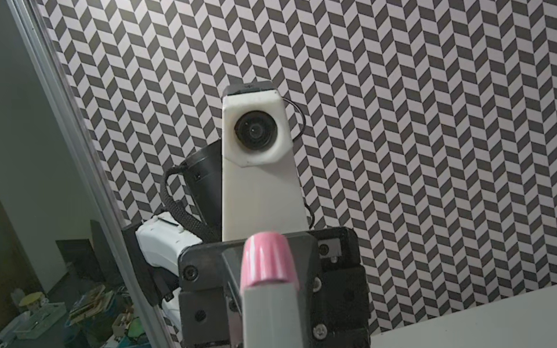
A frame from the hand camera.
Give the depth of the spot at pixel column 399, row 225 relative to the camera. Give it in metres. 0.779 m.
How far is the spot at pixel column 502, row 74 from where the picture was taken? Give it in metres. 0.698 m.
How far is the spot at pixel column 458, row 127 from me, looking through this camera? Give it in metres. 0.723 m.
